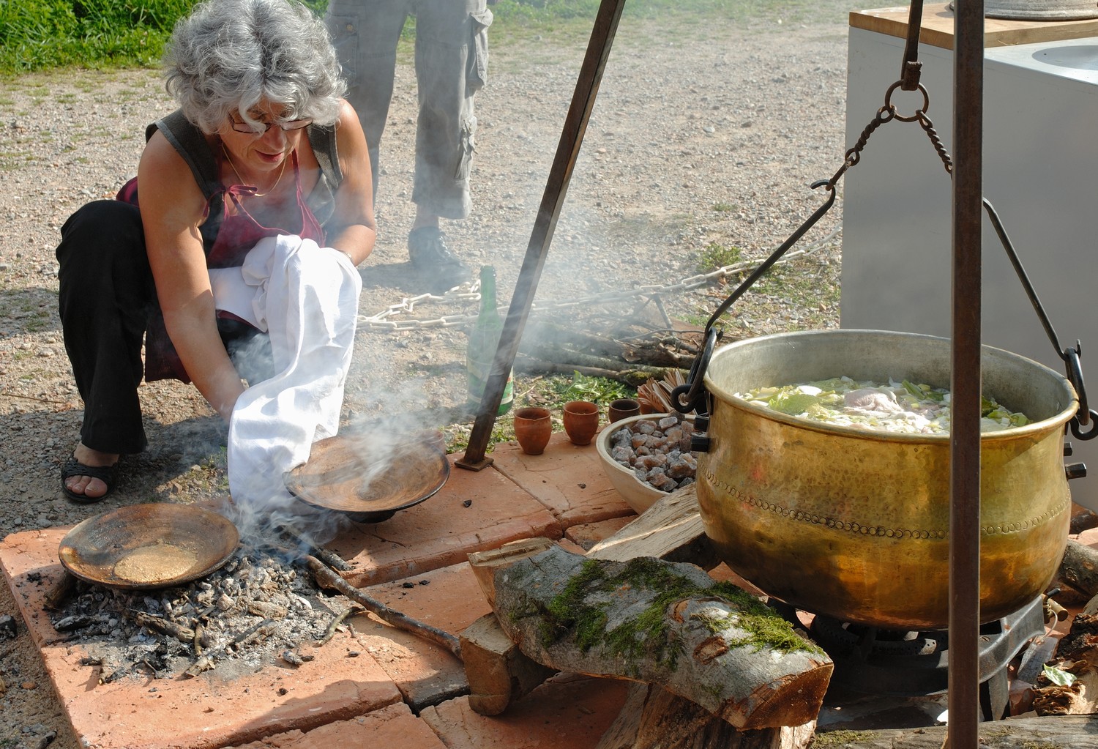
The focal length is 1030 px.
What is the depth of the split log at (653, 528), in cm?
261.9
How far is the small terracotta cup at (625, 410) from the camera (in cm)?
371.1
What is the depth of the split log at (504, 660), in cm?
226.0
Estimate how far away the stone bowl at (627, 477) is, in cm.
308.4
